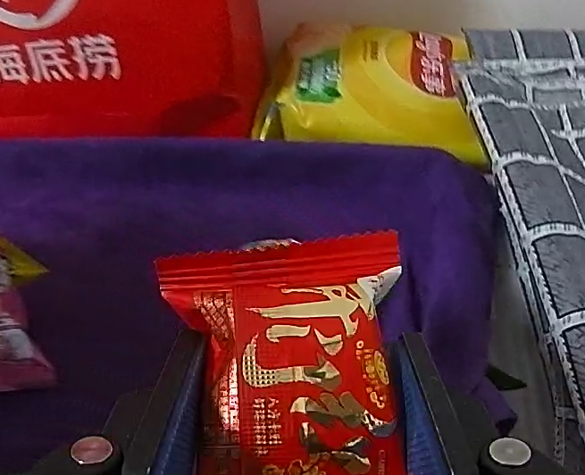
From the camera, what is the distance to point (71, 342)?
0.849 ft

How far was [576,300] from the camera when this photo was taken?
0.647 feet

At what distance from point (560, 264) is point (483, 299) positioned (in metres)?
0.04

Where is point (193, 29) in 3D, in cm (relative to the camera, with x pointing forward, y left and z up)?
(26.2, 5.1, 10.5)

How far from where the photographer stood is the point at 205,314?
0.368 feet

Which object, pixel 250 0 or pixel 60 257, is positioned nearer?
pixel 60 257

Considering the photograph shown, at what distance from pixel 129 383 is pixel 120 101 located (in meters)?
0.16

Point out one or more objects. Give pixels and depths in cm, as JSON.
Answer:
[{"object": "red foil snack packet", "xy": [281, 314], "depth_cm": 10.9}, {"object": "yellow chip bag", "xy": [371, 91], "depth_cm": 31.5}]

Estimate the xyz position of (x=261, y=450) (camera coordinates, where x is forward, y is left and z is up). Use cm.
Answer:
(9.6, 0.6, -3.9)

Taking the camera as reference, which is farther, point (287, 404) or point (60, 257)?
point (60, 257)

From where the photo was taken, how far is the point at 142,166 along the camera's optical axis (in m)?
0.32

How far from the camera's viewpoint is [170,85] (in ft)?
0.95

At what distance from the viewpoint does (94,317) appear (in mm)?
269

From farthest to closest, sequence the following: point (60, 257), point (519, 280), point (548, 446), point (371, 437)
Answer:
point (60, 257) > point (519, 280) > point (548, 446) > point (371, 437)

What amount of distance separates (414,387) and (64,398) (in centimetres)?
19.7

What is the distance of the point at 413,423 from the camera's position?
0.09m

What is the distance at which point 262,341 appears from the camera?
106mm

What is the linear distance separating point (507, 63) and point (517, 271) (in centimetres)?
13.0
